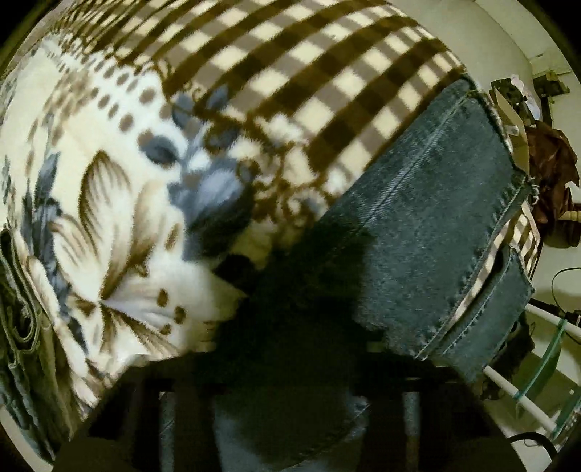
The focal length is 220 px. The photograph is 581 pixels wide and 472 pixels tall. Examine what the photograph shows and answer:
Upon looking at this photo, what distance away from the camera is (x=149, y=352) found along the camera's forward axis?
96 mm

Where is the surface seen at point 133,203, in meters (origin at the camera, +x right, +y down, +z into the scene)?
(-0.075, -0.021, 0.087)

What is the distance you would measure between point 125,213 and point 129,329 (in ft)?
0.208

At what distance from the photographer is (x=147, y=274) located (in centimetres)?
9.4

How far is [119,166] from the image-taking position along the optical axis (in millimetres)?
83

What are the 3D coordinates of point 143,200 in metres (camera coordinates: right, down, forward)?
(-0.069, -0.022, 0.088)

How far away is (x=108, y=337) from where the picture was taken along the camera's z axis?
93 mm

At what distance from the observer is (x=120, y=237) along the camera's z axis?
88mm

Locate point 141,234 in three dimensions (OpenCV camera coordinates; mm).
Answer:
(-72, -6, 91)

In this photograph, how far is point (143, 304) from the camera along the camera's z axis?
0.093m

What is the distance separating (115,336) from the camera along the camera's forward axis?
0.311ft

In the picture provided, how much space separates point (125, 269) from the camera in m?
0.092

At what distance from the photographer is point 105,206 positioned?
84 mm
